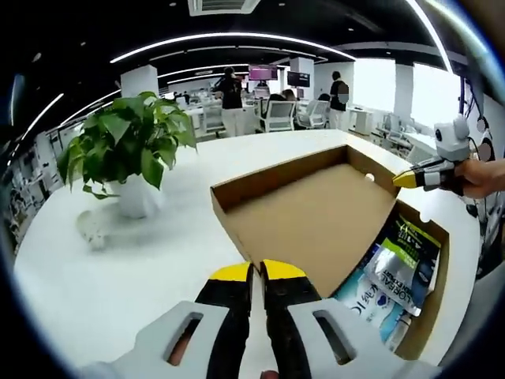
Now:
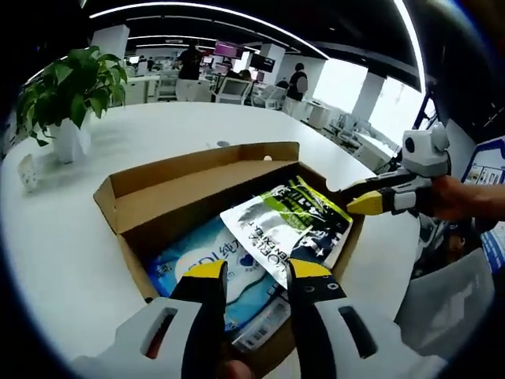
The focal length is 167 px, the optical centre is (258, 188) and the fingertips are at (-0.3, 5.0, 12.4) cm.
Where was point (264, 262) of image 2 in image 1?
[397, 299]
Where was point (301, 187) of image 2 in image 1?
[405, 226]
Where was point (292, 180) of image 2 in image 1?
[397, 220]
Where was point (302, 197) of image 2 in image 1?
[408, 235]
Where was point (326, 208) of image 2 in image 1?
[424, 240]
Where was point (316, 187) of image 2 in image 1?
[414, 222]
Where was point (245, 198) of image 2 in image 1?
[373, 249]
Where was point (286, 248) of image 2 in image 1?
[407, 283]
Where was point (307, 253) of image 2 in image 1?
[419, 283]
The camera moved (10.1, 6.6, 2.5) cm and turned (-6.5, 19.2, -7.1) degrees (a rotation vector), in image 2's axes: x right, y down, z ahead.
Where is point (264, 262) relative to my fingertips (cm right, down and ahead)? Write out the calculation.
Same point in image 1: (397, 299)
Lens distortion: too large to triangulate
Depth: about 15.4 cm
Right of the camera: about 0.6 cm
Down from the camera: about 7.3 cm
Offset = (right, down, depth) - fingertips = (0.6, 7.3, 15.4) - (-0.3, 5.0, 12.4) = (0.9, 2.3, 3.0) cm
Between the fingers? no
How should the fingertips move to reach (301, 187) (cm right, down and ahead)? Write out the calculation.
Same point in image 1: (405, 226)
Lens distortion: too large to triangulate
Depth: about 26.0 cm
Right of the camera = (x - centre x) * depth / focal length = (301 - 258) * 26.0 / 167 = 6.7 cm
Down from the camera = (y - centre y) * depth / focal length = (187 - 188) * 26.0 / 167 = -0.2 cm
Offset = (right, down, depth) - fingertips = (6.7, -0.2, 26.0) - (-0.3, 5.0, 12.4) = (7.0, -5.2, 13.6) cm
Between the fingers? no
